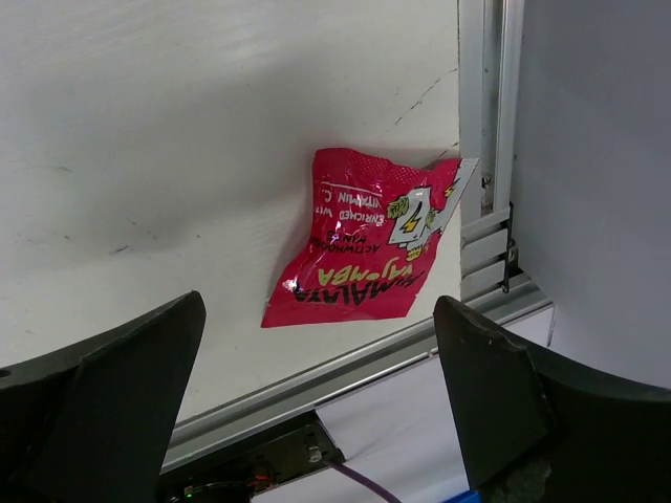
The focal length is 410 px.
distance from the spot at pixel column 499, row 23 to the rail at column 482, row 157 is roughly 6.1 cm
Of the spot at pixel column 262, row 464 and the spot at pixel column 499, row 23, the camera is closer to the spot at pixel column 499, row 23.
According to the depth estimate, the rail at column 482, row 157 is 19.9 cm from the camera.
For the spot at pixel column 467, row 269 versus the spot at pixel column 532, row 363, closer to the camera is the spot at pixel column 532, row 363.
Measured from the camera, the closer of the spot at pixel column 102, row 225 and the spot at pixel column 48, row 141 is the spot at pixel column 48, row 141.
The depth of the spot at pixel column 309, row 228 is 18.6 cm.
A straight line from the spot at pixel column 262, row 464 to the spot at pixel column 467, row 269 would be 21.3 cm long.
